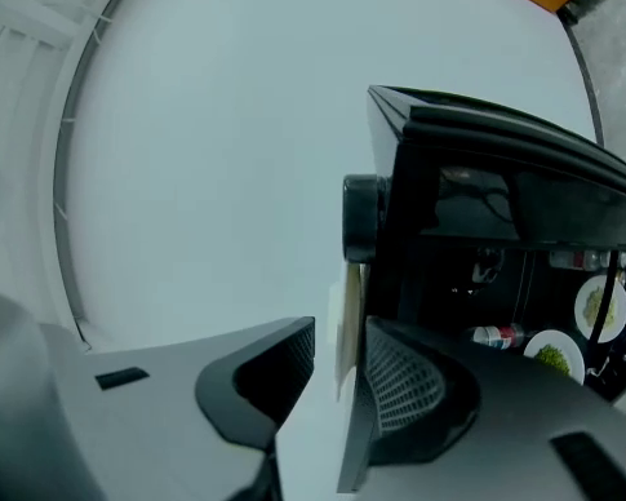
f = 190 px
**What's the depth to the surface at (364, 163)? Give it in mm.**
385

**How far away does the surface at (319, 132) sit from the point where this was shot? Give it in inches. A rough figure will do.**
15

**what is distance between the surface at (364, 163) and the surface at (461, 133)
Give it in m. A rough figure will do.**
0.39

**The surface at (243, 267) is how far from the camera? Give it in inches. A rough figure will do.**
20

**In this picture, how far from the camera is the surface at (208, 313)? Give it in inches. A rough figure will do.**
22

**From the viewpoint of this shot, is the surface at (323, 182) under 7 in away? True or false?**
false

